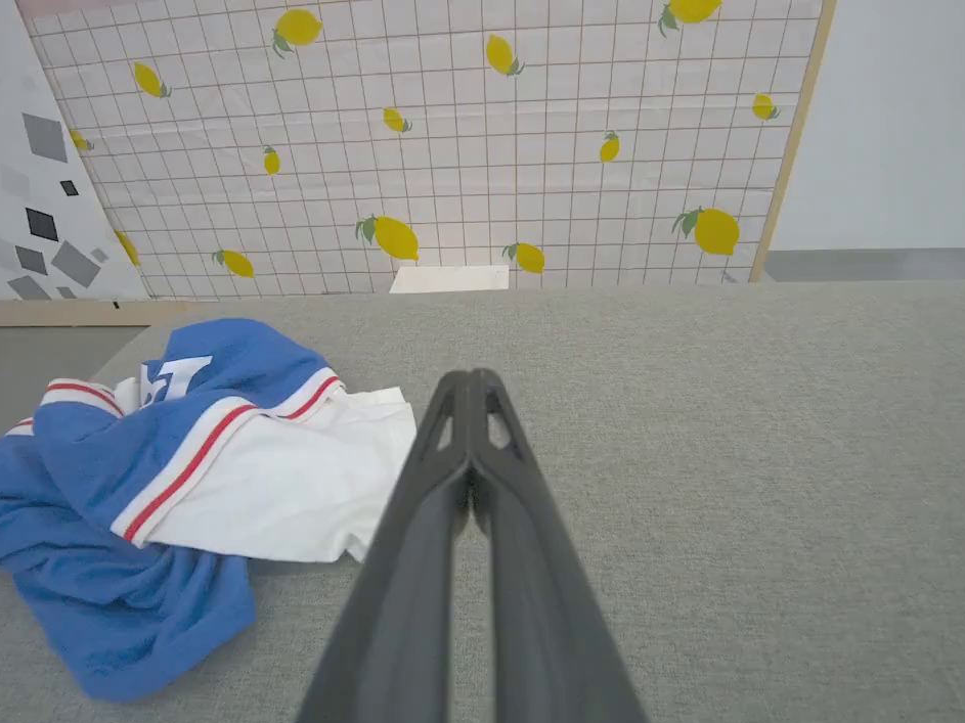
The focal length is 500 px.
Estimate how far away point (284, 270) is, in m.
1.021
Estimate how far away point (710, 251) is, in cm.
91.2
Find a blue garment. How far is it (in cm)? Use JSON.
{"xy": [138, 606], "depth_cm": 21.6}
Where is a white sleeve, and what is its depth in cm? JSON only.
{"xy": [288, 499], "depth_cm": 24.2}
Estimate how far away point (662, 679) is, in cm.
18.8
